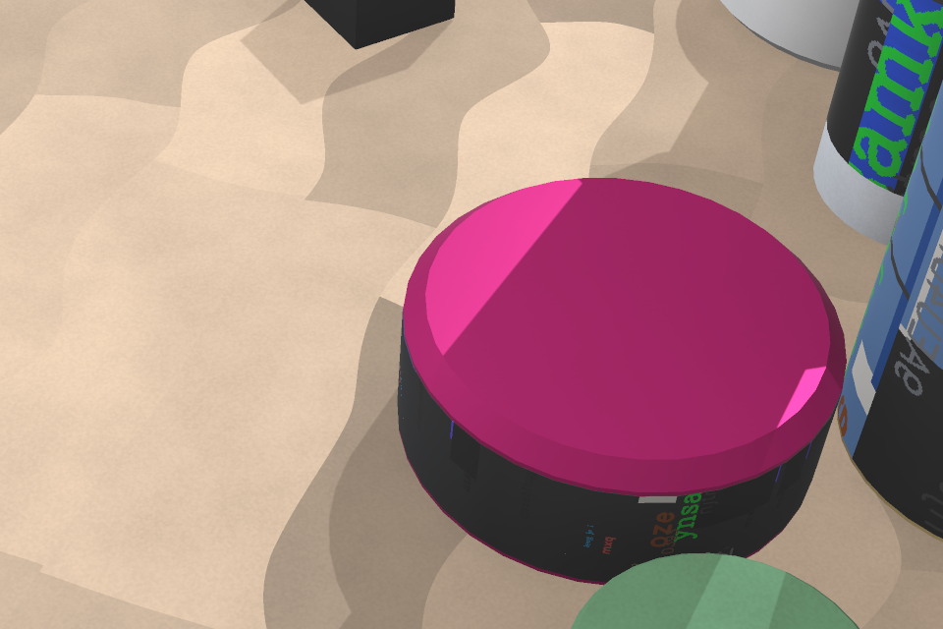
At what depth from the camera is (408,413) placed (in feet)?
1.006

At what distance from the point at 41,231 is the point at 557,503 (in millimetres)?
145

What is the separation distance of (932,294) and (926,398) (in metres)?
0.021

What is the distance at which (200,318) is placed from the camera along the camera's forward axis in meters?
0.344

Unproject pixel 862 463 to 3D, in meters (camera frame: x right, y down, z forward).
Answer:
(0.077, 0.029, 0.318)

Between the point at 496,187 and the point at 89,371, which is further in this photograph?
the point at 496,187

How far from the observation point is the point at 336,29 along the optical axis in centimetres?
42.3

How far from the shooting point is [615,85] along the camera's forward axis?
416 millimetres

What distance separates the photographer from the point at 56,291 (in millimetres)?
347

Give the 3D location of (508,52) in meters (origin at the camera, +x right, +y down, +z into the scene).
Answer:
(0.010, -0.069, 0.424)

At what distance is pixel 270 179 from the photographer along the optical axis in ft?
1.244

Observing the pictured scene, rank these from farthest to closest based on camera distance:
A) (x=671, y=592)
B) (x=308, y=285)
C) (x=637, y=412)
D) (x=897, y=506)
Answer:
(x=308, y=285) > (x=897, y=506) > (x=637, y=412) > (x=671, y=592)

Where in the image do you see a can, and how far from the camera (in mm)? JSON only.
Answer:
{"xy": [615, 376], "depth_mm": 291}

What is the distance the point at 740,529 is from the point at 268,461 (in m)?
0.093

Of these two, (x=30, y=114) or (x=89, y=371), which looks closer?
(x=89, y=371)

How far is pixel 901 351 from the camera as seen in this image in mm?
297

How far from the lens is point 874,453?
313 millimetres

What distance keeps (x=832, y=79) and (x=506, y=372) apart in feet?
0.585
